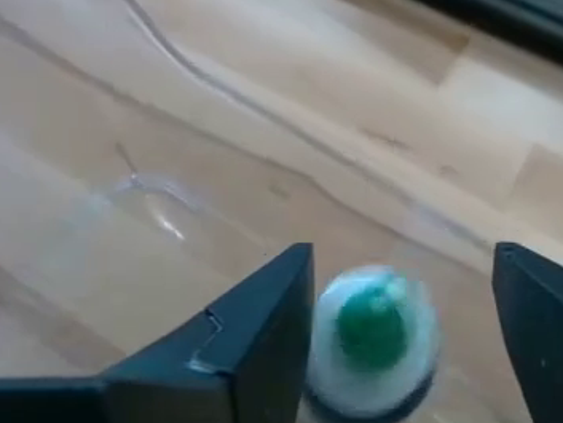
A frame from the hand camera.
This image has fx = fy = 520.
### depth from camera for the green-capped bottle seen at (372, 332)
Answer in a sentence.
The depth is 10.4 cm.

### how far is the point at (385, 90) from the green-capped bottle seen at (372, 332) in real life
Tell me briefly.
approx 17.8 cm

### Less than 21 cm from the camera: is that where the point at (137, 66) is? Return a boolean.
false

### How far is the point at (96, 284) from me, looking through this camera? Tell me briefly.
Estimated at 22.3 cm.

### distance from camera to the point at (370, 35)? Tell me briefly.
Maybe 27.2 cm.

